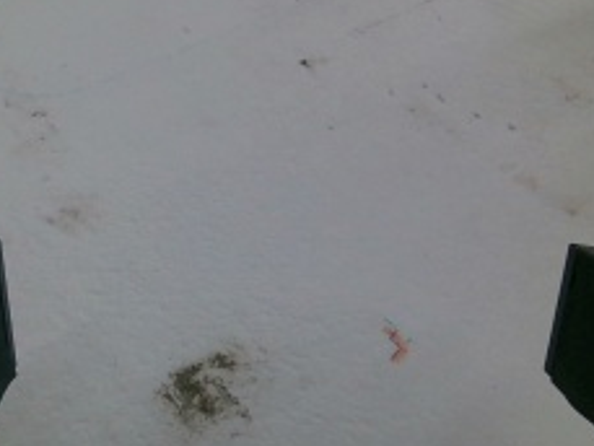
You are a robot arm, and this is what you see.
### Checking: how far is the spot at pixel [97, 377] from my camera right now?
0.143 meters

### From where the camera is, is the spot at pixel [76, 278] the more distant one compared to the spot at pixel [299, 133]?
no

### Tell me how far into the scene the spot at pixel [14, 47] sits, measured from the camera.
0.232 meters

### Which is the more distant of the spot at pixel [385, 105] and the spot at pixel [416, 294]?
the spot at pixel [385, 105]

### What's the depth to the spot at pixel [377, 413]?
0.150 meters

